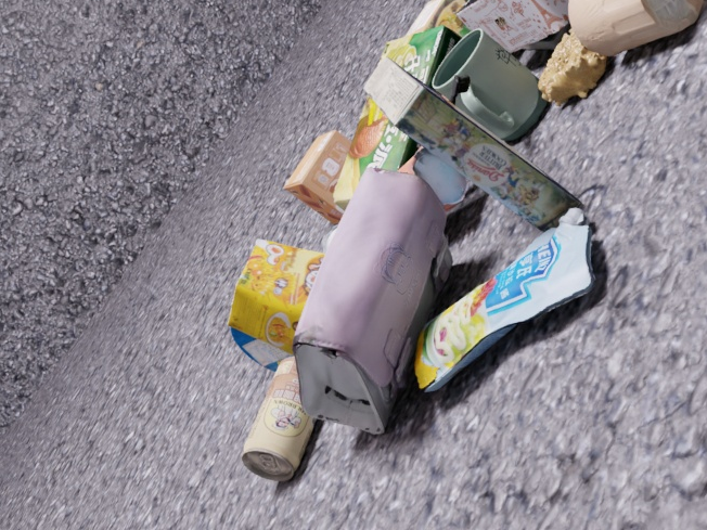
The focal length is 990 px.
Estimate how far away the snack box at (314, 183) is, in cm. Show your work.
Opposite edges: (351, 141), (308, 206)
Physical size: about 11.1 cm
Apparent size = sqrt((351 - 308)^2 + (206 - 141)^2) = 78 px
Depth = focal length * physical size / apparent size = 990 * 11.1 / 78 = 140.9 cm
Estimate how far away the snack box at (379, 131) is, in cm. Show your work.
Opposite edges: (407, 35), (343, 210)
Physical size: about 23.0 cm
Apparent size = sqrt((407 - 343)^2 + (210 - 35)^2) = 186 px
Depth = focal length * physical size / apparent size = 990 * 23.0 / 186 = 122.4 cm
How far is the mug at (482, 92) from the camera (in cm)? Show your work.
Opposite edges: (448, 51), (536, 124)
Physical size: about 12.3 cm
Apparent size = sqrt((536 - 448)^2 + (124 - 51)^2) = 114 px
Depth = focal length * physical size / apparent size = 990 * 12.3 / 114 = 106.8 cm
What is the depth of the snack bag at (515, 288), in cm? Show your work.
Opposite edges: (417, 380), (591, 240)
Physical size: about 18.5 cm
Apparent size = sqrt((591 - 417)^2 + (380 - 240)^2) = 223 px
Depth = focal length * physical size / apparent size = 990 * 18.5 / 223 = 82.1 cm
